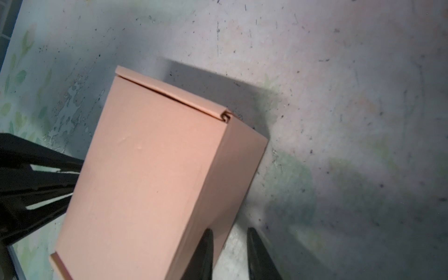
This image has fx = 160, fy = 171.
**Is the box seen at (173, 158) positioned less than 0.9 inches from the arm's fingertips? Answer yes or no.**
No

